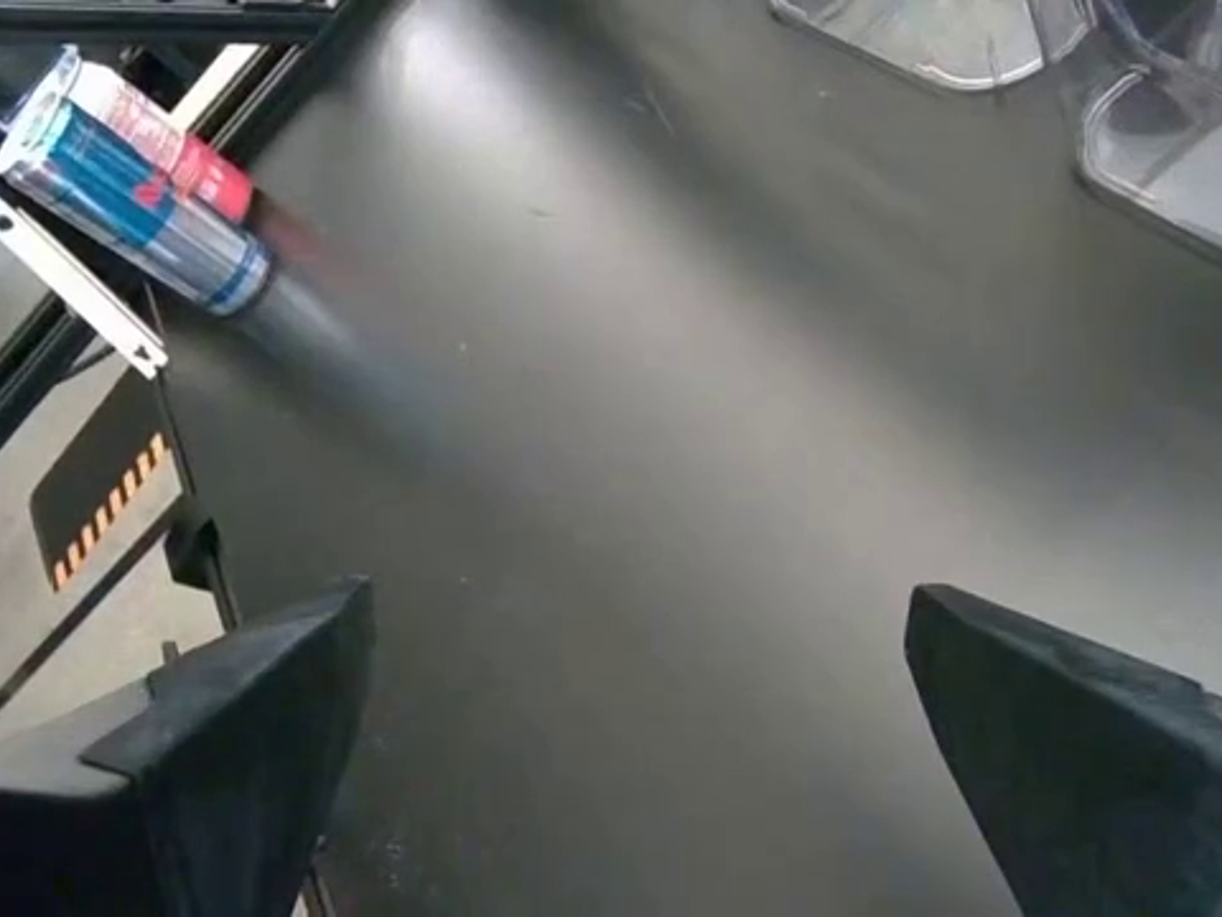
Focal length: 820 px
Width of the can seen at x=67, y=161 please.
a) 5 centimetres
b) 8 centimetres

a

